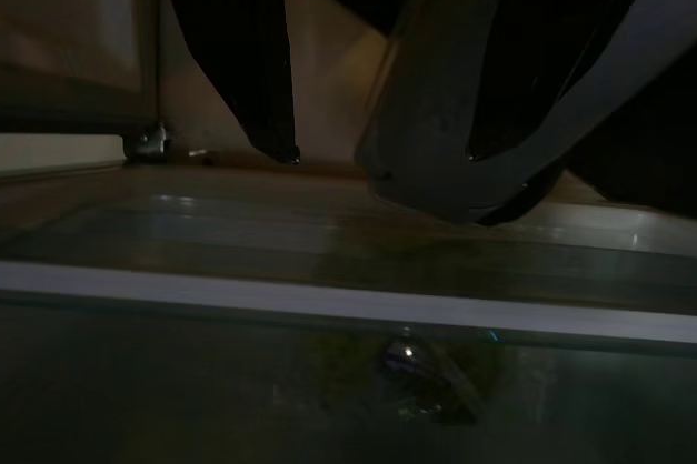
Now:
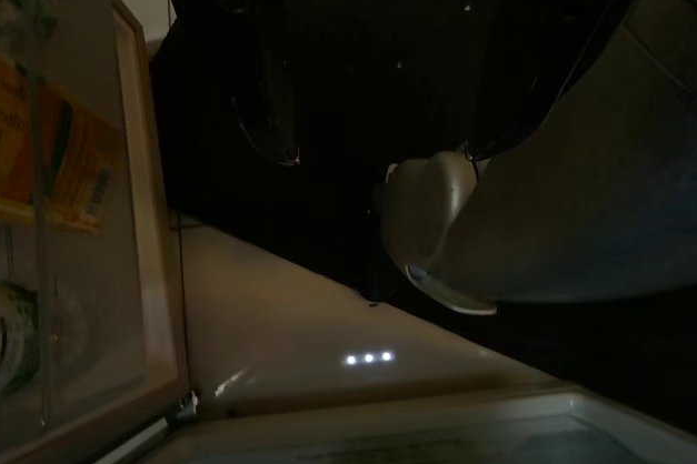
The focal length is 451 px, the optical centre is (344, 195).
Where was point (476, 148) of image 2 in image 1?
on the gripper
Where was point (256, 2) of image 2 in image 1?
on the gripper
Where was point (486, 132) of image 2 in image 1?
on the gripper
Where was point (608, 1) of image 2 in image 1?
on the gripper
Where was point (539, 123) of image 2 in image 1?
on the gripper
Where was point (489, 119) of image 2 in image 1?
on the gripper
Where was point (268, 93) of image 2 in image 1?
on the gripper
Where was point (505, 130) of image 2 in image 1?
on the gripper
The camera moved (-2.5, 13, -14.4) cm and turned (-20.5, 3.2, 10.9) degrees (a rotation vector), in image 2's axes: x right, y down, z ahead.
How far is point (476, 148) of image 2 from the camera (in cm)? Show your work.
Same point in image 1: it moves with the camera, so can't triangulate
Estimated depth: about 10.9 cm
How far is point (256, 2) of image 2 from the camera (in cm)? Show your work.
Same point in image 1: it moves with the camera, so can't triangulate
Estimated depth: about 7.0 cm
